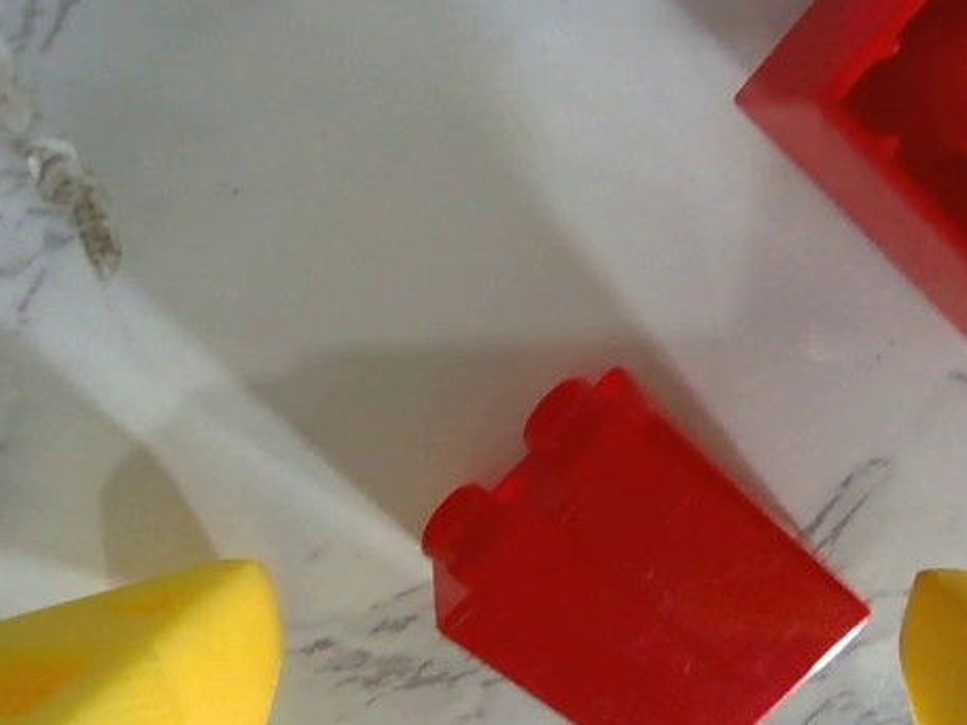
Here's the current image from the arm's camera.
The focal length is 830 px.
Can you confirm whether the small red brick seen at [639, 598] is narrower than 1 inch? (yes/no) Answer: No.
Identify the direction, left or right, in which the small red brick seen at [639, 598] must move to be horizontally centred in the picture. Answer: Left.
